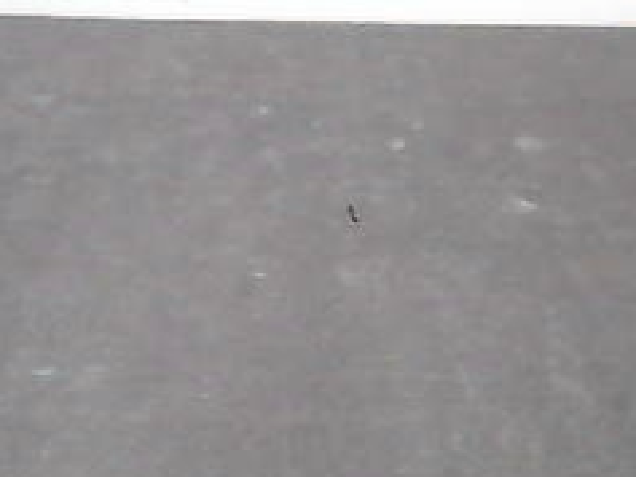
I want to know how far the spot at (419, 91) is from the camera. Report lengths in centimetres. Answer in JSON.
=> {"result_cm": 62.7}
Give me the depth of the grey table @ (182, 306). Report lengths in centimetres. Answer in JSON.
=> {"result_cm": 40.9}
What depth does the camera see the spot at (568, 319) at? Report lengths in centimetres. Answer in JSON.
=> {"result_cm": 41.5}
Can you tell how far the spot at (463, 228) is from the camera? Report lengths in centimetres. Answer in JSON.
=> {"result_cm": 47.7}
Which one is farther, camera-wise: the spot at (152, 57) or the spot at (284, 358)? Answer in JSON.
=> {"result": "spot at (152, 57)"}
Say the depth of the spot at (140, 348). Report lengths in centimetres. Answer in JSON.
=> {"result_cm": 38.1}
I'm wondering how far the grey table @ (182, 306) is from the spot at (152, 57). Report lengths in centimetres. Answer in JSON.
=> {"result_cm": 28.9}
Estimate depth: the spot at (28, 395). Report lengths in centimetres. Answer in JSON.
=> {"result_cm": 35.3}
